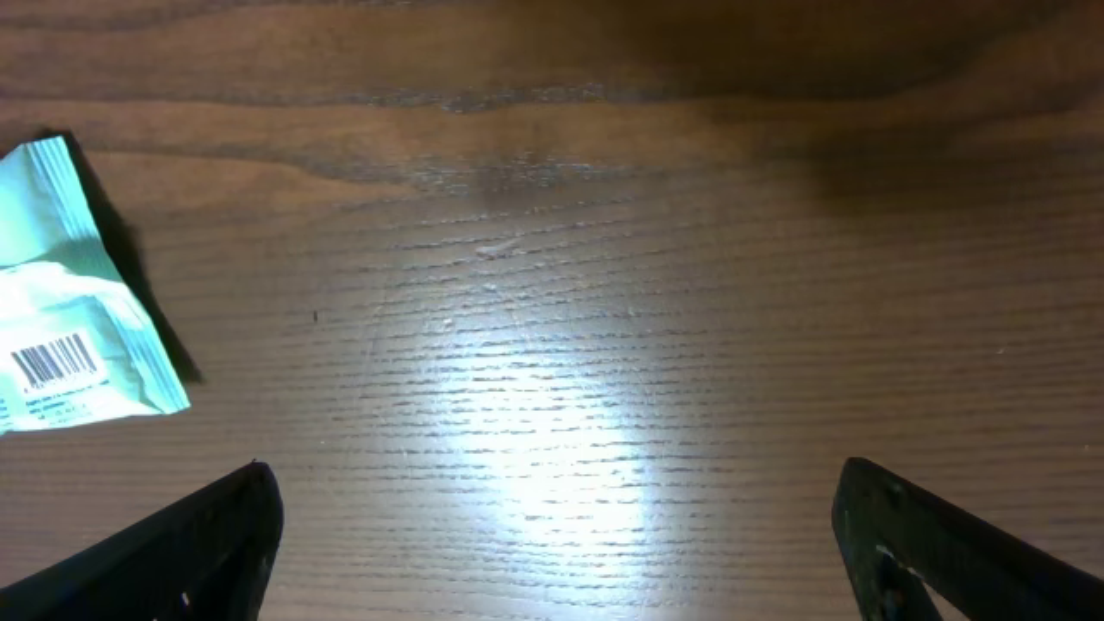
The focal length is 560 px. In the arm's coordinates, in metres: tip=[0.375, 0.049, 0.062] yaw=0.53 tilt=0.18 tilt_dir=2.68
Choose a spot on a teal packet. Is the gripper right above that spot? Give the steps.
Teal packet: at (87, 368)
Where the gripper would land: (572, 357)
Gap right in the image ~ -0.146 m
Gap up in the image ~ -0.005 m
Image right, in the arm's axes = (cos(yaw), sin(yaw)) = (cos(0.53), sin(0.53)) = (0.863, 0.506)
Image up, in the arm's axes = (-sin(yaw), cos(yaw)) = (-0.506, 0.863)
Move = gap right * image right + gap up * image up = -0.146 * (0.863, 0.506) + (-0.005) * (-0.506, 0.863) = (-0.123, -0.078) m
New position = tip + move = (0.375, 0.049) + (-0.123, -0.078) = (0.252, -0.029) m
Length of the move = sqrt((-0.123)**2 + (-0.078)**2) = 0.146 m
Lined up (within 0.02 m)? 0.146 >= 0.02, so no
